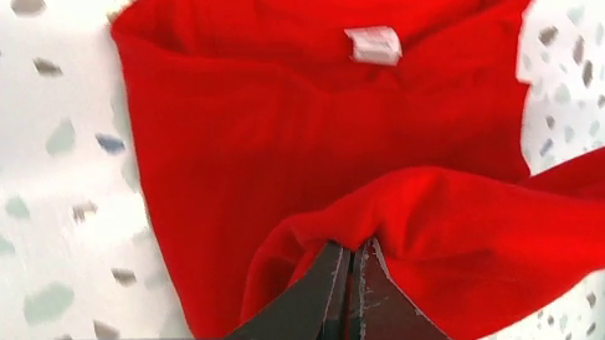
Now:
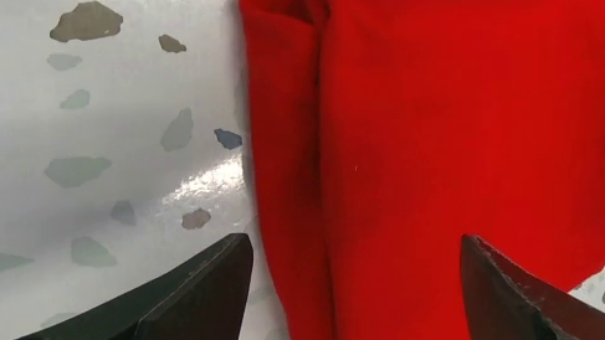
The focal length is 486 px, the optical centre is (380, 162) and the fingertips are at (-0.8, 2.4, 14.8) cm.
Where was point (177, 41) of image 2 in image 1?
[52, 65]
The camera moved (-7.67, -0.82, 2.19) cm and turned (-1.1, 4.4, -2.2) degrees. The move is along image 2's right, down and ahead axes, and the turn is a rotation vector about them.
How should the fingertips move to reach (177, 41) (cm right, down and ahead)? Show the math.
In image 1: (52, 65)
Lens distortion: small
With the camera's turn undone = (52, 65) rotated by (1.1, -4.4, 2.2) degrees = (-3, 35)
Parallax in x = -3 - 177 = -180 px
Pixels from centre = -3 - 380 = -383 px
Depth = (focal length * move right - pixels from centre * move ahead) / parallax = (486 * (-7.67) - (-383) * 2.19) / (-180) = (-3727.62 - (-838.77)) / (-180) = -2888.85 / (-180) = 16.0 cm
Right of the camera = (x - centre x) * depth / focal length = (177 - 380) * 16.0 / 486 = -6.7 cm
Down from the camera = (y - centre y) * depth / focal length = (41 - 162) * 16.0 / 486 = -4.0 cm
From the fingertips = (right, down, depth) - fingertips = (-6.7, -4.0, 16.0) - (-0.8, 2.4, 14.8) = (-5.9, -6.4, 1.2) cm
Would the fingertips close on that exact spot? no
